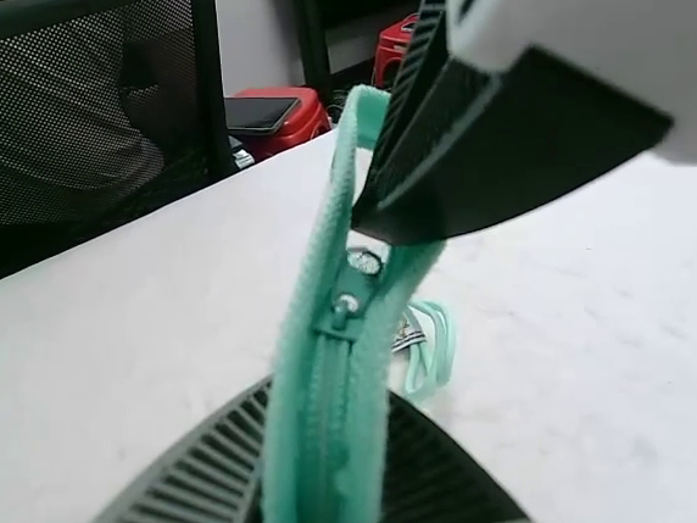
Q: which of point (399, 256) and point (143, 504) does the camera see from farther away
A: point (399, 256)
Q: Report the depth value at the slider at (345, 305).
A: 10.5cm
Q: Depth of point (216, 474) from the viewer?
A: 9.0cm
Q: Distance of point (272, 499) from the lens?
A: 8.7cm
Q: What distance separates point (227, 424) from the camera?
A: 10.3cm
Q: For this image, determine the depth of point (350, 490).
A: 9.2cm
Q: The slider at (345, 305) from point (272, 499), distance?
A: 3.6cm
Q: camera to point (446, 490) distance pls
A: 8.8cm
